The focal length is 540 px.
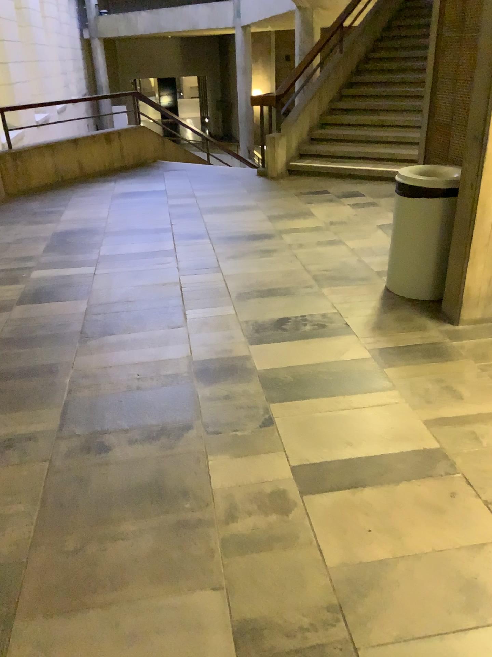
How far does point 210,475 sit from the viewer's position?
2012mm

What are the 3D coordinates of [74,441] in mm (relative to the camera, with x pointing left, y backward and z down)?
(699, -2223, 491)

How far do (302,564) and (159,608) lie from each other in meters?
0.44

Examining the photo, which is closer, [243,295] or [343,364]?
[343,364]

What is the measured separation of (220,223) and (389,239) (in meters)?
1.92

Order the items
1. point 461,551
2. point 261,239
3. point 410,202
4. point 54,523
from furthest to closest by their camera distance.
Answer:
point 261,239, point 410,202, point 54,523, point 461,551

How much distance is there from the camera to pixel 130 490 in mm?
1956

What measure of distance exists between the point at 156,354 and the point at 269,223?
7.76 feet

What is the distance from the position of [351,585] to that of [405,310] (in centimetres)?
196

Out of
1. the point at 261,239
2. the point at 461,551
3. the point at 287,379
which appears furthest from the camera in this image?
the point at 261,239

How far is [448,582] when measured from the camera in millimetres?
1574

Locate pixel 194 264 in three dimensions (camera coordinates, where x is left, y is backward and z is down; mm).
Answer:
(373, -4035, -423)

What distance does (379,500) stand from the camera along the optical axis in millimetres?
1866

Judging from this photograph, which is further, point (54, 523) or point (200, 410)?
point (200, 410)

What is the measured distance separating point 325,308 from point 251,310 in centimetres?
45

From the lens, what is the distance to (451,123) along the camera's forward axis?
133 inches

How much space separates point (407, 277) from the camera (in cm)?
333

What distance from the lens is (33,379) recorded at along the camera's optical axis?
2.67m

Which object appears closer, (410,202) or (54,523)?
(54,523)

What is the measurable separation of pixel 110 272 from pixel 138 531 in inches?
98.4

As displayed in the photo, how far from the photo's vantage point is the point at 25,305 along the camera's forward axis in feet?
11.4

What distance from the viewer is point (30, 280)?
3883 mm

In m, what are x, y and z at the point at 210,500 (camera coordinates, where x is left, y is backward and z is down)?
(0.12, -1.90, 0.62)
